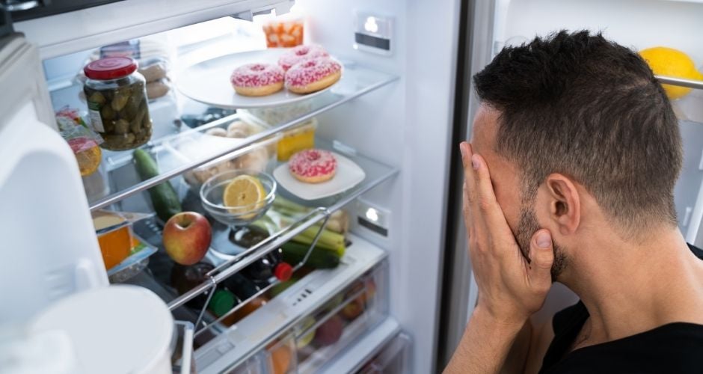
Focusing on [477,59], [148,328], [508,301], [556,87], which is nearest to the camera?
[148,328]

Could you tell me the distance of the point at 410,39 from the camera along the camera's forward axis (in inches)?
51.1

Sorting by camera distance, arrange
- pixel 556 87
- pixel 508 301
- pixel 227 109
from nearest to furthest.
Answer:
pixel 556 87, pixel 508 301, pixel 227 109

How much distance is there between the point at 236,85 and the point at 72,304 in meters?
0.75

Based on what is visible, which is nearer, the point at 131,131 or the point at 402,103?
the point at 131,131

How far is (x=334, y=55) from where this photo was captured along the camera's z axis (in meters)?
1.52

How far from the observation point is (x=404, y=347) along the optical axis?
1.75m

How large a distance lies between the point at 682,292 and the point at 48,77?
53.6 inches

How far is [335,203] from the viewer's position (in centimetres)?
146

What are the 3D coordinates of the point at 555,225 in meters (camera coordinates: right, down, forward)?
(0.31, 0.06, 0.90)

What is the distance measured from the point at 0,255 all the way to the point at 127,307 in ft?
0.61

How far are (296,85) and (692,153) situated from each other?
79 centimetres

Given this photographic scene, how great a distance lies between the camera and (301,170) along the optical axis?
4.83ft

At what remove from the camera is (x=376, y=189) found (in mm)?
1597

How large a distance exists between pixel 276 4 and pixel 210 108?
53 centimetres

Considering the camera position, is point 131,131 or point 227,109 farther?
point 227,109

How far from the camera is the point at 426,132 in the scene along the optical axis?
138 centimetres

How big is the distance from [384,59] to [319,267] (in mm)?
557

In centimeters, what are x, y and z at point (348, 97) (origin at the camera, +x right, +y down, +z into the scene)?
(-1, -20, 132)

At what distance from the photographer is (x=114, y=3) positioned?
2.63 ft

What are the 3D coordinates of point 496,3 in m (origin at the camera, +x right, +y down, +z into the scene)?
(0.28, -0.36, 1.15)

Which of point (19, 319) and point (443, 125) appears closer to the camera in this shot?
point (19, 319)

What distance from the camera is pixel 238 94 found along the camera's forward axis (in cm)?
128
